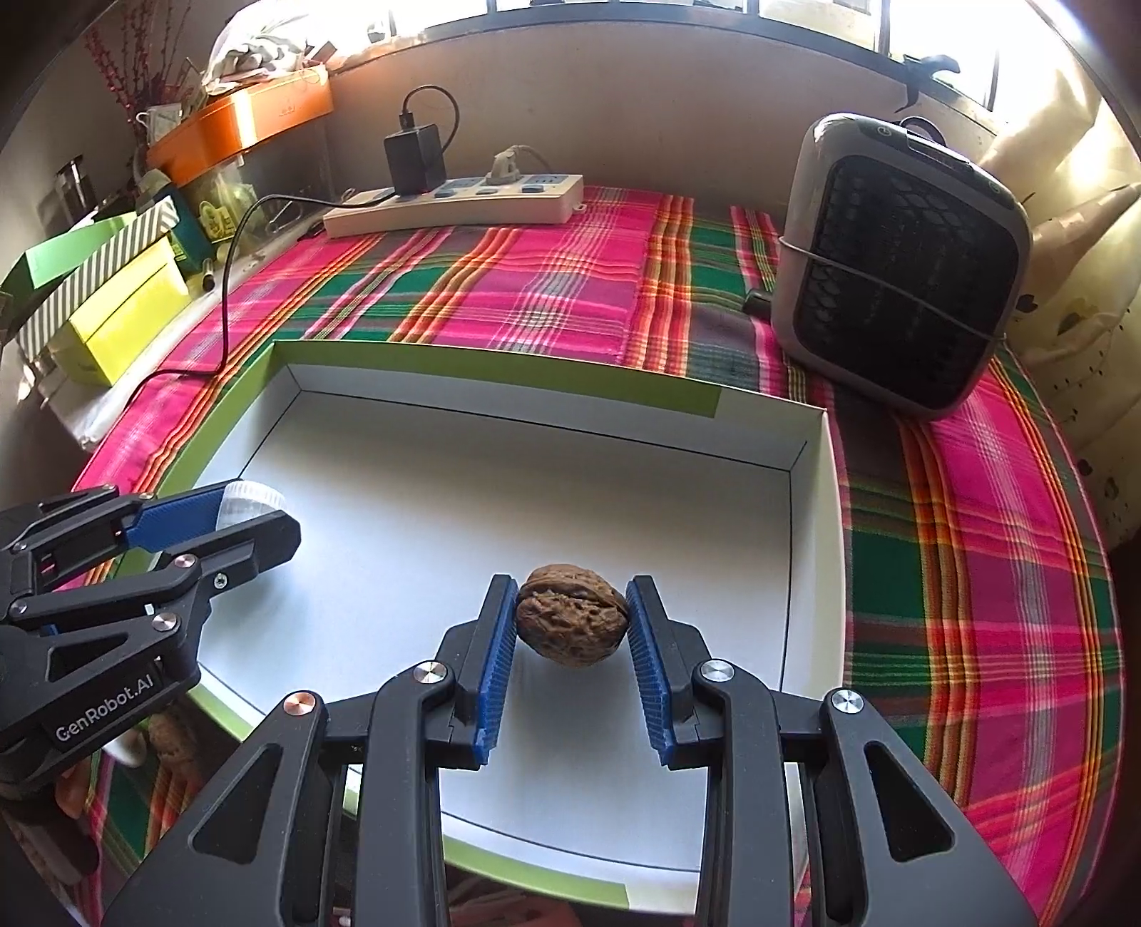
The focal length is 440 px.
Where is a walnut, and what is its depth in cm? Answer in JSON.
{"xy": [572, 625], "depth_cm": 10.4}
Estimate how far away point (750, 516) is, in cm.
14.3
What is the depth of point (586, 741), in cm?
10.6
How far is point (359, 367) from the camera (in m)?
0.172
